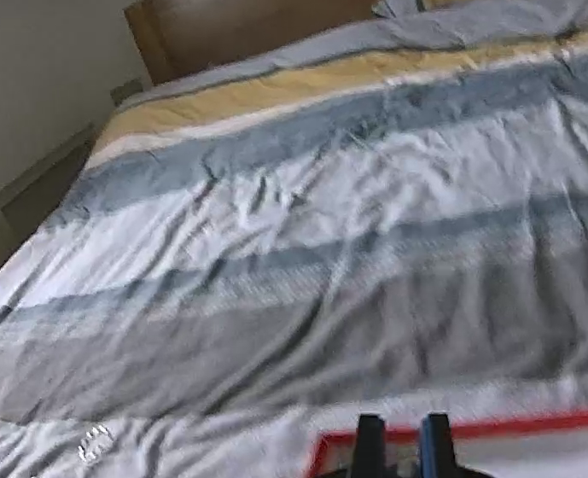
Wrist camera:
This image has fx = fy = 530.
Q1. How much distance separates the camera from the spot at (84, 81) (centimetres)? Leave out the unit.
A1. 215.0

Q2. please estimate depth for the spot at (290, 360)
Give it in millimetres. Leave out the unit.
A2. 461

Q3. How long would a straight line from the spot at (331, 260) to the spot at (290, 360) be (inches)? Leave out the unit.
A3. 6.3

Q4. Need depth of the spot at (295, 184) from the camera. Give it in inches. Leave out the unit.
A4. 32.9

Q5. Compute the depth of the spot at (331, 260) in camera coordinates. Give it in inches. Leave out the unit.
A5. 23.2

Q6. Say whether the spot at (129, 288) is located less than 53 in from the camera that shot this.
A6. yes

